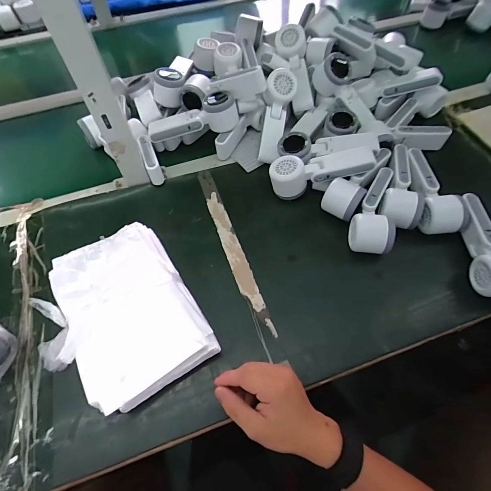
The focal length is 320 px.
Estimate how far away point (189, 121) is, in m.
0.543
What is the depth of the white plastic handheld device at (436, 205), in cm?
50.5
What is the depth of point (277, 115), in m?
0.553
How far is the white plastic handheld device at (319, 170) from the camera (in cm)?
52.5
